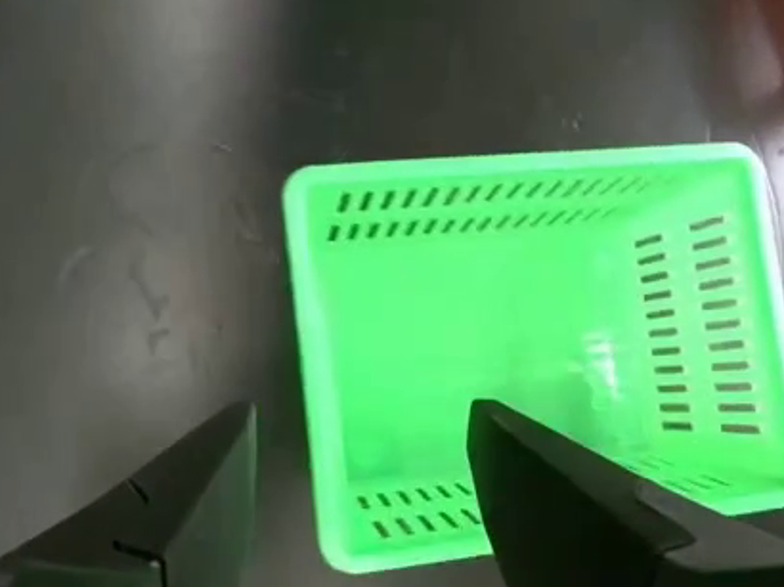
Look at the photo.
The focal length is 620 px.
(1) How far does the TCP still need to travel forward to reach the level of the green basket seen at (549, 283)? Give it in millimetres.
Solution: 137
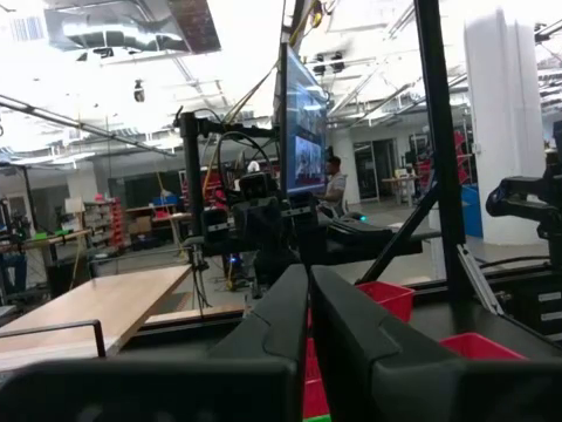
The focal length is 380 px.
(2) How far does the TCP still need to travel forward to reach the level of the red basket seen at (470, 345)? Give it in millimetres.
Solution: 285
